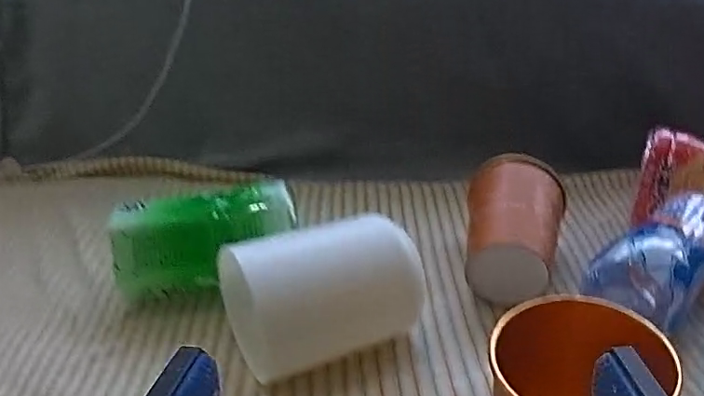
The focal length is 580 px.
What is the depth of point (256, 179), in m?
0.521
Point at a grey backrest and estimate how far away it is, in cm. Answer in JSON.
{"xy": [379, 47], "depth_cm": 51.5}
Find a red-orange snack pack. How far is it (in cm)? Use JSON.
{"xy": [697, 179], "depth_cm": 39.1}
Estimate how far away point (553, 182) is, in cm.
39.1
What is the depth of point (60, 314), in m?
0.316
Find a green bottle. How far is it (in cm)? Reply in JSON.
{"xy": [193, 234], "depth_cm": 32.4}
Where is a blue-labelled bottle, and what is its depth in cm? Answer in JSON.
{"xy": [660, 260], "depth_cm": 29.5}
